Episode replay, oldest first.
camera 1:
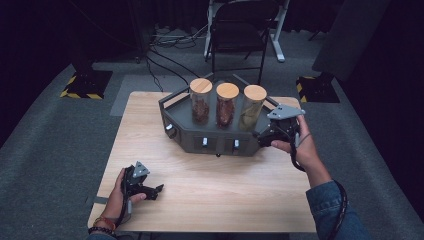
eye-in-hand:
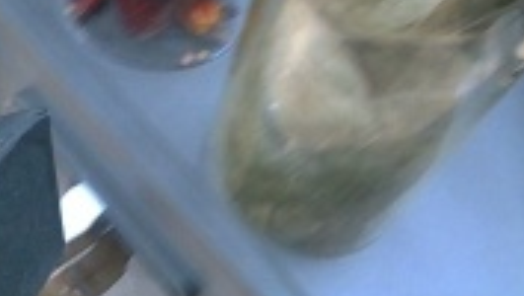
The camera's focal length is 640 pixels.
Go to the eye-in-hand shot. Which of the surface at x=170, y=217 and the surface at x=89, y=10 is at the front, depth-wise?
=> The surface at x=170, y=217.
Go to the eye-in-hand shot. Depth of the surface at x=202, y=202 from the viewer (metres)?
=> Approximately 0.171 m.
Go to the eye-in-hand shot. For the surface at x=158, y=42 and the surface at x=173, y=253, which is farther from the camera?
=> The surface at x=158, y=42.
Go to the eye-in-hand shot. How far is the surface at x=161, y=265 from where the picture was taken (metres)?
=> Approximately 0.184 m.
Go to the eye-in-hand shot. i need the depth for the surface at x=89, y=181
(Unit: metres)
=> Approximately 0.193 m.
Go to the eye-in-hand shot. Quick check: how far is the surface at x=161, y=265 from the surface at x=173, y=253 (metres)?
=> Approximately 0.005 m.
